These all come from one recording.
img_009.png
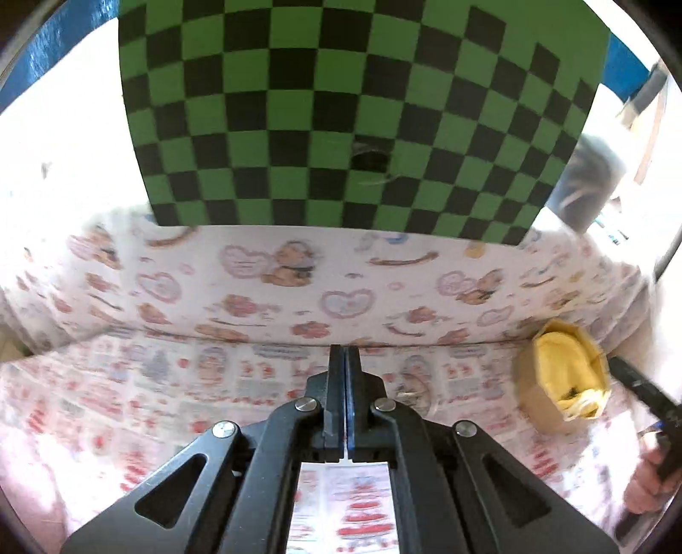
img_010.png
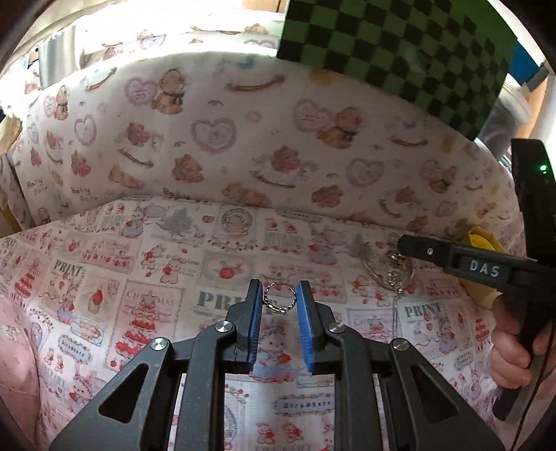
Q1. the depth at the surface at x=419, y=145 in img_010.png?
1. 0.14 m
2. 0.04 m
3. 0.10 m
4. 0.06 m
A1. 1. 0.14 m

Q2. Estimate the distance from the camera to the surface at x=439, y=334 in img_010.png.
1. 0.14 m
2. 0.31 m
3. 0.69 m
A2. 1. 0.14 m

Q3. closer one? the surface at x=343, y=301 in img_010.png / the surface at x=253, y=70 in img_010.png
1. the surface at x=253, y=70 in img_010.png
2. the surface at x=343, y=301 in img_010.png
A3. 1. the surface at x=253, y=70 in img_010.png

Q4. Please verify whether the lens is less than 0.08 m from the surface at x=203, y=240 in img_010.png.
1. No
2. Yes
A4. 1. No

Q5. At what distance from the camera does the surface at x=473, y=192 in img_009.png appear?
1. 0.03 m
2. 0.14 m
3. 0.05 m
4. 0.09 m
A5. 4. 0.09 m

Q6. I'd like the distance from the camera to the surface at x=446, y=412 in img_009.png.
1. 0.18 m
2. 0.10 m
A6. 1. 0.18 m

